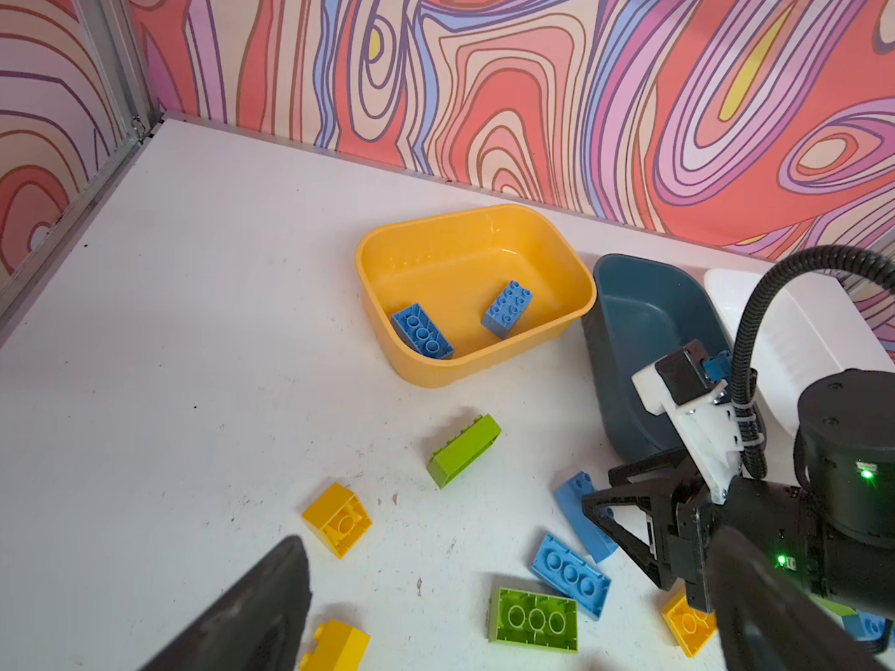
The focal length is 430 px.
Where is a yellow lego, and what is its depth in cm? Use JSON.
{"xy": [328, 666], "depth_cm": 26.2}
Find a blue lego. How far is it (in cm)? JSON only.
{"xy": [561, 568], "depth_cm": 35.2}
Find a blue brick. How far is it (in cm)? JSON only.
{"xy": [515, 298], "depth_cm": 49.2}
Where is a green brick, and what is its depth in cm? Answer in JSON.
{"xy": [531, 618], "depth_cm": 32.3}
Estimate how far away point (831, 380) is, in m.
0.23
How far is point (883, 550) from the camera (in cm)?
21.9
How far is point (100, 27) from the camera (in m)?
0.46
